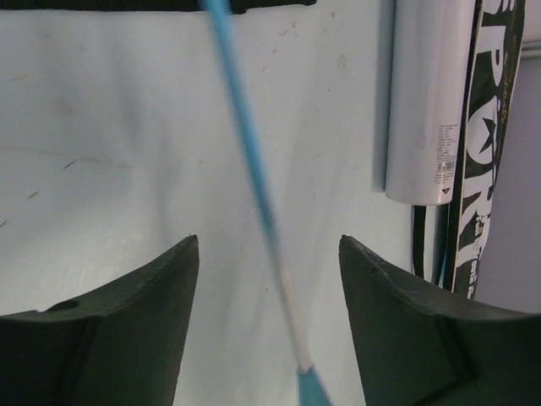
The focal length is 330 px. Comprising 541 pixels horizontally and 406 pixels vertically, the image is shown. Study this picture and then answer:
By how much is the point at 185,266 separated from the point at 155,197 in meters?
0.07

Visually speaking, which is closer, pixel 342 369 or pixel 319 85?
pixel 319 85

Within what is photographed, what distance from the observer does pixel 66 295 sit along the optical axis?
15.6cm

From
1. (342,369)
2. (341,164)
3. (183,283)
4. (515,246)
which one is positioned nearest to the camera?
(183,283)

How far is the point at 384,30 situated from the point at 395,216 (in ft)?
0.66

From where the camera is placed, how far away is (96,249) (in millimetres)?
162

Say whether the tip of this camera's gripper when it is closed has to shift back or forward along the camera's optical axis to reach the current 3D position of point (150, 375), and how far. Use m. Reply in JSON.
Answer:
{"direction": "back", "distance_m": 0.058}

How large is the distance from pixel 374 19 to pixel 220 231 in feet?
0.76

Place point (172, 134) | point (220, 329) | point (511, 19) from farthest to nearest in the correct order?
point (511, 19) > point (220, 329) > point (172, 134)

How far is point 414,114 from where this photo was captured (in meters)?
0.30

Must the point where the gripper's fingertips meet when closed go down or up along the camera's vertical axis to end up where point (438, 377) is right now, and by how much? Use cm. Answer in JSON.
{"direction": "down", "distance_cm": 1.7}

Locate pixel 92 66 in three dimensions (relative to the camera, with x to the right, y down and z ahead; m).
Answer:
(-0.081, -0.062, 0.146)

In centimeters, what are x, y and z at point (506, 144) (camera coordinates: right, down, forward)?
(49.9, -13.1, 70.0)

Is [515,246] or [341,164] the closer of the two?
[341,164]

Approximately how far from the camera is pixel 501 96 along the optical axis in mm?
499

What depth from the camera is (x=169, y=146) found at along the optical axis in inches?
7.03

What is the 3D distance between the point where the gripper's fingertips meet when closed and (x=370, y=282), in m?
0.06

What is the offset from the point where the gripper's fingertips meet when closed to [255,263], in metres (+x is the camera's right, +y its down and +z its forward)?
(-0.011, 0.025, 0.092)

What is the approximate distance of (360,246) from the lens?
131mm

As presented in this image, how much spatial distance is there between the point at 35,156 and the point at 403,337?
0.501 ft

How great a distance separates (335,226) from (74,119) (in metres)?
0.22

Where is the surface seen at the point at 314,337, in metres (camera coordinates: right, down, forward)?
(0.039, 0.128, 0.318)

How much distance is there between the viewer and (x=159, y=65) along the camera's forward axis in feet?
0.55

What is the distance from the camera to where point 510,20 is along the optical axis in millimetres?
462

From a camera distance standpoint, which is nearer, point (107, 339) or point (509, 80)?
point (107, 339)

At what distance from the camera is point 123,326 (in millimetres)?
75

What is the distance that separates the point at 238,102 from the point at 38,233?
12.4cm
